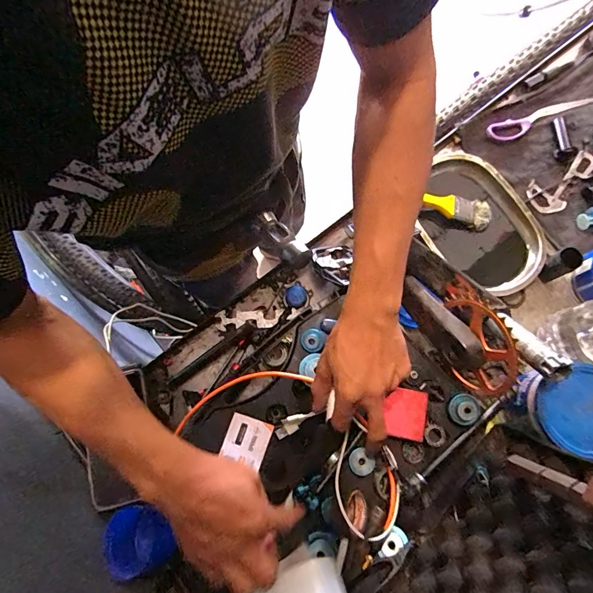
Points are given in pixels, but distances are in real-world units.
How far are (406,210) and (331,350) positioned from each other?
0.533ft

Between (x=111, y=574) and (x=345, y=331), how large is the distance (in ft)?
1.159

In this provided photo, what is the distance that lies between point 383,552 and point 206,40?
50.2 cm

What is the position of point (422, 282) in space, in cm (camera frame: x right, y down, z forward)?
(16.5, -1.8, 48.8)

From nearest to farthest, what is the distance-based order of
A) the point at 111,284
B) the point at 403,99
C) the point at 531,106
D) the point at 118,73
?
the point at 118,73, the point at 403,99, the point at 531,106, the point at 111,284

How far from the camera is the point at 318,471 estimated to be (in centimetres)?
44.9

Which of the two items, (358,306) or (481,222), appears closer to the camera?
(358,306)

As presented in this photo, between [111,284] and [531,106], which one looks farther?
[111,284]

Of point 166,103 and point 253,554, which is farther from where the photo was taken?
point 253,554

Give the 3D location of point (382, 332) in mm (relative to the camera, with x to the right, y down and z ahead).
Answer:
(89, 37, 385)

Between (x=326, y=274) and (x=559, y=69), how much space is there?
53.4 centimetres

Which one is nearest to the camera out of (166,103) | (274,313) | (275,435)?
(166,103)

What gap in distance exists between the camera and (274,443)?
0.439 meters

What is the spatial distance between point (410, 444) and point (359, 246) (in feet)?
0.849

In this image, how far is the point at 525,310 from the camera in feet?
1.775

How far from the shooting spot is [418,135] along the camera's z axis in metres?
0.349

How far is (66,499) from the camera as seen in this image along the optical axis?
41.8 cm

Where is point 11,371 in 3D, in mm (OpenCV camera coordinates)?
(-270, 71, 355)

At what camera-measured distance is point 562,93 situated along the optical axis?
1.965ft

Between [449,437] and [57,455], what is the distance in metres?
0.479

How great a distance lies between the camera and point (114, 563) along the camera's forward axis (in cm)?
40.3

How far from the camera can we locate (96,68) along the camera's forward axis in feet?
0.654

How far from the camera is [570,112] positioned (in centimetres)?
58.9
